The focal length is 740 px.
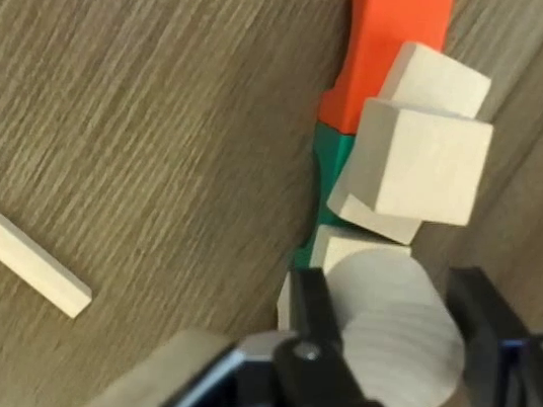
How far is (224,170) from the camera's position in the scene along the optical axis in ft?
0.93

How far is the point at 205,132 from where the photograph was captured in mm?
278

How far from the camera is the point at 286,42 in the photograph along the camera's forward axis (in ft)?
0.91

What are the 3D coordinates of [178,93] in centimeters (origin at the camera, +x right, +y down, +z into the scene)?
(-3.4, -4.0, 27.2)

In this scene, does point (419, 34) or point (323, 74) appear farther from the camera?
point (323, 74)

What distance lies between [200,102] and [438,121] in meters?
0.10

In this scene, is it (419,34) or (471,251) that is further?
(471,251)

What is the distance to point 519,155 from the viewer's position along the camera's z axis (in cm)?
31.2

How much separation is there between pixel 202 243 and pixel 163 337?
0.138 feet

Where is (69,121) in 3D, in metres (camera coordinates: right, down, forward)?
(-0.072, -0.029, 0.266)

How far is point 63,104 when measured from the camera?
0.26 meters

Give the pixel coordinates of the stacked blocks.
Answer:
(429, 167)

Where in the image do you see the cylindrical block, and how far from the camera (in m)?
(400, 359), 0.158 m

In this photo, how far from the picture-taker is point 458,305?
0.16 meters

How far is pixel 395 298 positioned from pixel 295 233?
138 millimetres

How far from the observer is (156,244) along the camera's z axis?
0.934ft

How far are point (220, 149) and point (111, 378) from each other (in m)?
0.10

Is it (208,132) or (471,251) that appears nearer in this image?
(208,132)

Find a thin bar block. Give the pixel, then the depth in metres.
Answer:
[2,241], 0.256 metres

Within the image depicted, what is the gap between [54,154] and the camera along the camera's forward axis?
0.27 meters
